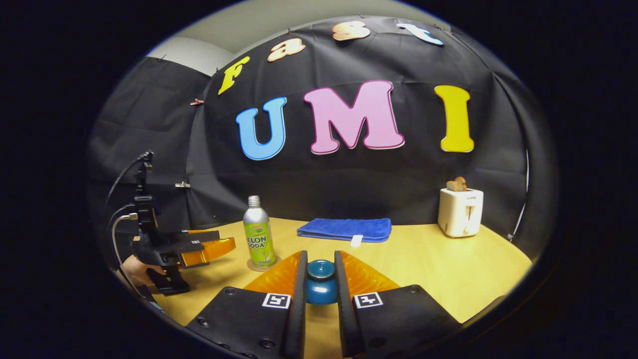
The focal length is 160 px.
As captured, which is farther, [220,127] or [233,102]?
[220,127]

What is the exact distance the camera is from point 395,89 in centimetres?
43.6

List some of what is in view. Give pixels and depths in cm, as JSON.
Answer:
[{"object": "teal teacup lid", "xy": [321, 283], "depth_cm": 9.7}, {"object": "bottle", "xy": [257, 234], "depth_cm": 28.5}]

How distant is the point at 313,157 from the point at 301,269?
1.841 feet

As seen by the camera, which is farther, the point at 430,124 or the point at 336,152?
the point at 336,152

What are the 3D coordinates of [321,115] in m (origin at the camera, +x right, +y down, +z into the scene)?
(0.007, -0.302, 0.575)

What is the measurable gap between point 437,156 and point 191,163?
140.7 centimetres

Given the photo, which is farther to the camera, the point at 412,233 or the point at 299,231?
the point at 299,231

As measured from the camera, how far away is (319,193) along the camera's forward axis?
655 millimetres

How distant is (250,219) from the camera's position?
28.9 centimetres

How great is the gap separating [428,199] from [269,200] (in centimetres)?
70.7

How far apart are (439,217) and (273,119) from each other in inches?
32.53

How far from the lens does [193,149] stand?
0.886 meters

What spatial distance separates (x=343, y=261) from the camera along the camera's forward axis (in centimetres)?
11.8

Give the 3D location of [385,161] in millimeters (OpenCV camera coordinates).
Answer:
(229, -86, 523)

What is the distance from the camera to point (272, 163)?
2.347ft

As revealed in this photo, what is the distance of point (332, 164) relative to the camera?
605mm

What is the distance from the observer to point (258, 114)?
70.4 cm
